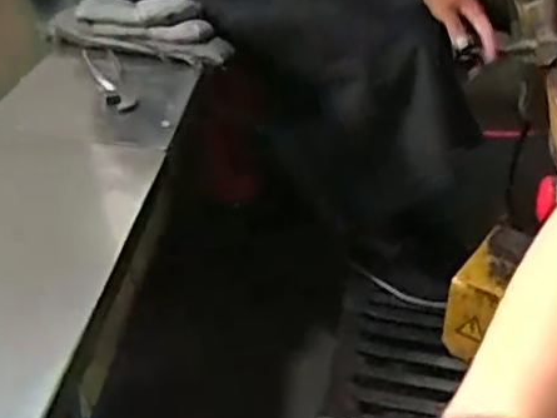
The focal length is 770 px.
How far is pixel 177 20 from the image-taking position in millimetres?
1127

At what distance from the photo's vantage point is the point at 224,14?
1.202 meters

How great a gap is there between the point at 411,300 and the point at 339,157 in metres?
0.300

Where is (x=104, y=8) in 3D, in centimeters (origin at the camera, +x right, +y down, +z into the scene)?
(-24.7, -28.5, 110.9)

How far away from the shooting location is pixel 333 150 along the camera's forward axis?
4.490ft

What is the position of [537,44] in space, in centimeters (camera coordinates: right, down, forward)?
(39.4, -25.0, 117.5)

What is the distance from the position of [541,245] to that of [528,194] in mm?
1354

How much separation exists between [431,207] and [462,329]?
408 mm

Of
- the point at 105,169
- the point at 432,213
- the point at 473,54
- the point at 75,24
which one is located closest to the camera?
the point at 105,169

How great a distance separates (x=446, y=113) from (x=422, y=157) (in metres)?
0.102

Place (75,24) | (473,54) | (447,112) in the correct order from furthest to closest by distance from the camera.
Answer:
(447,112), (473,54), (75,24)

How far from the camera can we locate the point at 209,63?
1.120 meters

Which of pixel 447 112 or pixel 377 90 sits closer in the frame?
pixel 377 90

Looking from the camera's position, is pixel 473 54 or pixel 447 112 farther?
pixel 447 112

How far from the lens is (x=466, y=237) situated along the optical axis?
172.1 centimetres

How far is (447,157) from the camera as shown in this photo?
1.535 meters

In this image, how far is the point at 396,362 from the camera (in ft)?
4.187

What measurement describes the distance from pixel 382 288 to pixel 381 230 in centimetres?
18.5

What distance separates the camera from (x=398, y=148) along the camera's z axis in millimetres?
1458

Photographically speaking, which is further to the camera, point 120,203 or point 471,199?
point 471,199

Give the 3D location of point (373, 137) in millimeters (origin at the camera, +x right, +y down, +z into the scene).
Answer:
(172, -130, 1389)

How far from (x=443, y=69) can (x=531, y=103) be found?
26.9cm

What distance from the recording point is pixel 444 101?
142.0 centimetres
